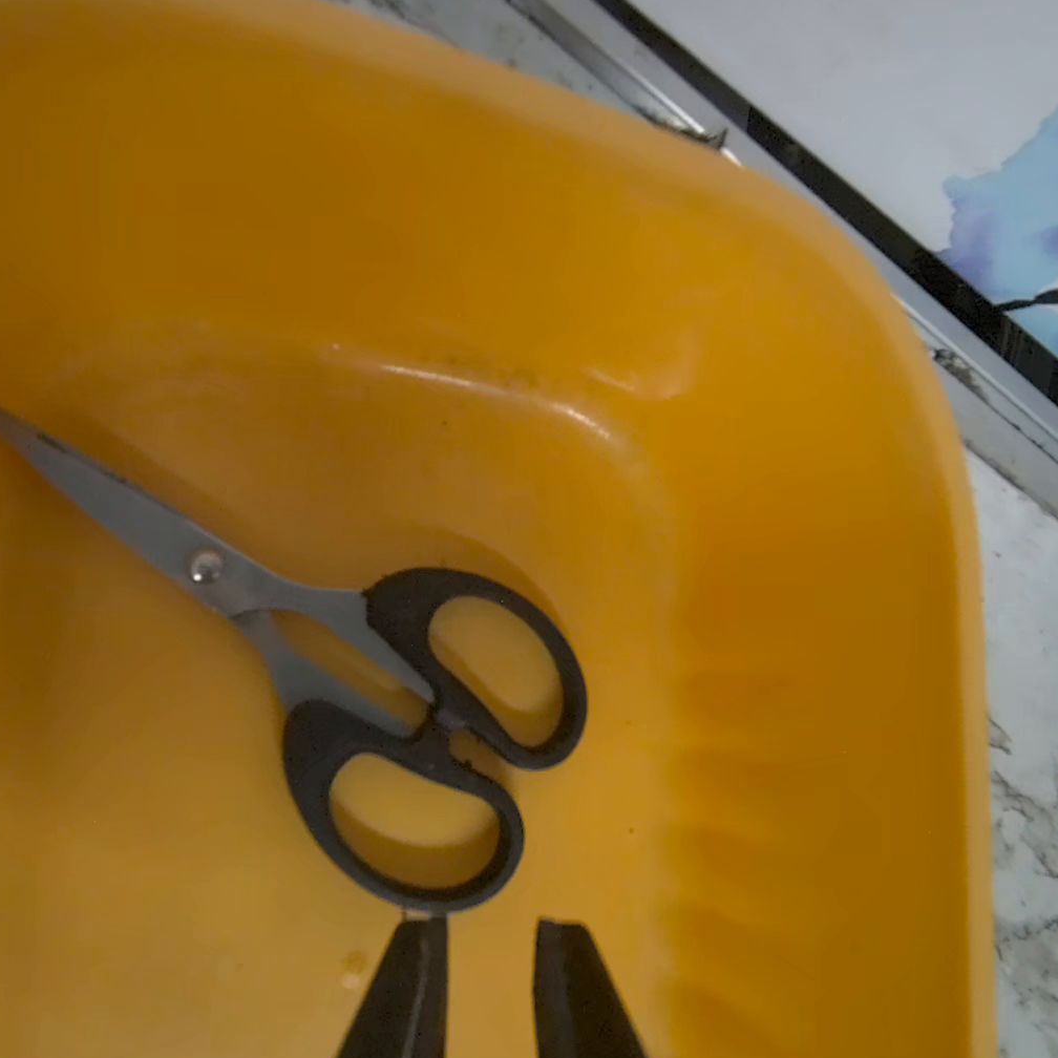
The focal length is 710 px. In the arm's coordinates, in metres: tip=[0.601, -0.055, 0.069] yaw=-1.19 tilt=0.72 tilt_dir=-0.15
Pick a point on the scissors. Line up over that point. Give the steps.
Scissors: at (342, 724)
Going straight down, the gripper lands at: (391, 865)
Offset right in the picture ≈ -0.011 m
Offset up in the picture ≈ 0.026 m
Picture right, in the arm's axes = (cos(yaw), sin(yaw)) = (cos(-1.19), sin(-1.19)) = (0.372, -0.928)
Picture up, in the arm's axes = (-sin(yaw), cos(yaw)) = (0.928, 0.372)
Move = offset right × picture right + offset up × picture up = -0.011 × (0.372, -0.928) + 0.026 × (0.928, 0.372) = (0.020, 0.020) m
New position = tip + move = (0.601, -0.055) + (0.020, 0.020) = (0.621, -0.035) m
Length of the move = √(0.020² + 0.020²) = 0.028 m
Lined up to begin with (within 0.02 m)? 0.028 ≥ 0.02, so no
